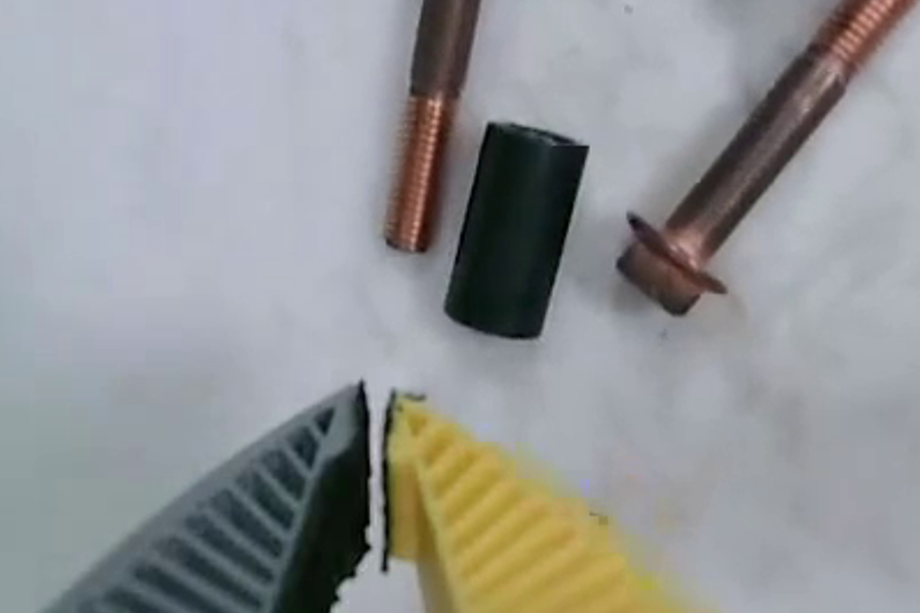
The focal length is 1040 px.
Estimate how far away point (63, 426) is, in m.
0.20
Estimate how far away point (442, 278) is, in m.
0.19
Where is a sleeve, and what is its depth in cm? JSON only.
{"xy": [518, 230], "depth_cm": 16.9}
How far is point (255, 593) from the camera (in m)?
0.09
